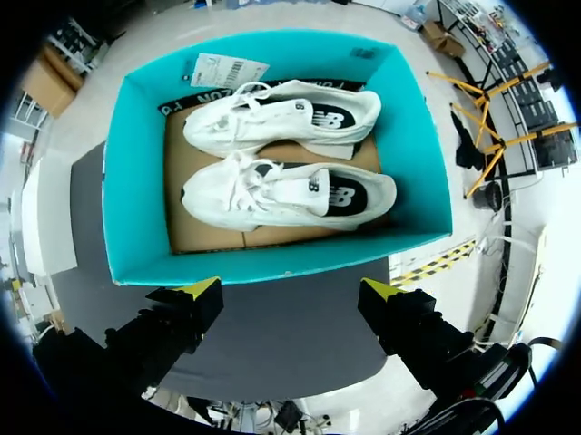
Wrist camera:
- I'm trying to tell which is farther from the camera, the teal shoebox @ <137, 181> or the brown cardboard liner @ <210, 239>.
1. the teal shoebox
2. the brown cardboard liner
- 2
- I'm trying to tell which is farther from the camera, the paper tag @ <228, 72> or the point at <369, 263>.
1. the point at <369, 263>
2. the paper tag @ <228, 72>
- 1
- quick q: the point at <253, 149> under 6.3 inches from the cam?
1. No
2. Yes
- 1
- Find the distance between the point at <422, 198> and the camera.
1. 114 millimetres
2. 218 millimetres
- 2
